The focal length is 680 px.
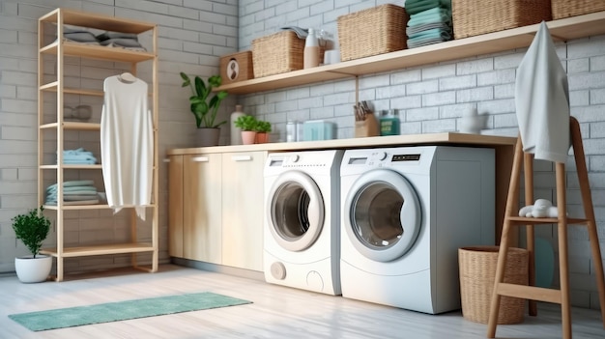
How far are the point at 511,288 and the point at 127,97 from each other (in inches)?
116

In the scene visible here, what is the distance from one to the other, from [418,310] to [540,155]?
1048 millimetres

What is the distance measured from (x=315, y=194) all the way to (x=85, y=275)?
1894mm

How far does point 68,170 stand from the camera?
16.1 ft

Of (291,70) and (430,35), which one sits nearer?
(430,35)

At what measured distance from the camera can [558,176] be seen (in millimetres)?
2789

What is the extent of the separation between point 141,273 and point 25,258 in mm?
783

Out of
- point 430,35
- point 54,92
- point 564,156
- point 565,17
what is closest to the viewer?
point 564,156

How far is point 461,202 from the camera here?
136 inches

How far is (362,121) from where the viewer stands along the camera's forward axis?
4.47 metres

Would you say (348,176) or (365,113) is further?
(365,113)

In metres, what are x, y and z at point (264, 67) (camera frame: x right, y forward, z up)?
(-0.29, 5.09, 0.77)

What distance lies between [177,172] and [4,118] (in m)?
1.28

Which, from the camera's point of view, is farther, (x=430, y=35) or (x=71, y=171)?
(x=71, y=171)

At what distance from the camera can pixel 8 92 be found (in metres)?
4.68

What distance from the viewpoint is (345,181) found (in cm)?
376

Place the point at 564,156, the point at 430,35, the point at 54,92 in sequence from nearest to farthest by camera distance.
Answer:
the point at 564,156
the point at 430,35
the point at 54,92

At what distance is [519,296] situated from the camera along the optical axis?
2.82 m

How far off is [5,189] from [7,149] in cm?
28

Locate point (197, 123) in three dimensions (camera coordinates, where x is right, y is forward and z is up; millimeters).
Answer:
(-831, 5379, 368)

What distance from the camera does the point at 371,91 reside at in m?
4.65

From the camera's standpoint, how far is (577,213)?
3551mm

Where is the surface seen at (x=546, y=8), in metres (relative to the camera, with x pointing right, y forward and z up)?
(1.26, 3.52, 0.84)
